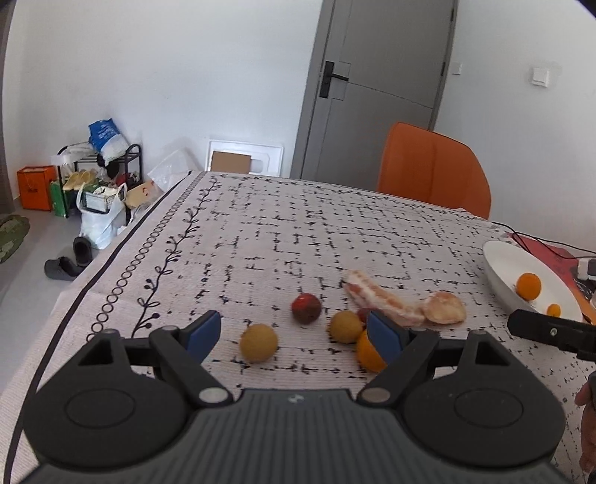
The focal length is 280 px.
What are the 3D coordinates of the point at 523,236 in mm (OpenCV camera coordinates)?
(635, -33, 580)

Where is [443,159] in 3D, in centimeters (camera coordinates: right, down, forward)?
(50.1, -30.4, 81.2)

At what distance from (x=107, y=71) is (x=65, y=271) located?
130.8 cm

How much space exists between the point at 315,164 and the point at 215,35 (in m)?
1.055

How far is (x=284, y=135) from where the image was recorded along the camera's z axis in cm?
161.4

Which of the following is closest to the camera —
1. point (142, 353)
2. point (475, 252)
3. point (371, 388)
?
point (371, 388)

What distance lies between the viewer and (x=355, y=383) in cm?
18.1

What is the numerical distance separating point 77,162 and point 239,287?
188.9 centimetres

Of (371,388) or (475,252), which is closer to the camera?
(371,388)

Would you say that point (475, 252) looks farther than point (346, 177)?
No

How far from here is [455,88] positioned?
4.326ft

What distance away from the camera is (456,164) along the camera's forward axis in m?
0.812

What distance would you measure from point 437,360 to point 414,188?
812 millimetres

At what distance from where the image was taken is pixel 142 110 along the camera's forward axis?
143.3cm

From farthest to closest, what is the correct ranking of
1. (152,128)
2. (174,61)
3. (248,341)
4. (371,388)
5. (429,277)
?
(152,128)
(174,61)
(429,277)
(248,341)
(371,388)

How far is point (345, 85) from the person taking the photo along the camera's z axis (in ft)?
4.754

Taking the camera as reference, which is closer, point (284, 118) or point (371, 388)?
point (371, 388)

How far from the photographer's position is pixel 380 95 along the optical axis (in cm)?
148.6

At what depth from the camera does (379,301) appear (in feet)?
0.776

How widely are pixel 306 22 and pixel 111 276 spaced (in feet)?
5.595

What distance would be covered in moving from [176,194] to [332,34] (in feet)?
4.998

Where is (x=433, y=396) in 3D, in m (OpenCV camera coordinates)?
(0.033, 0.036, 0.054)

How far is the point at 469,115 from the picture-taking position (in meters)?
1.220
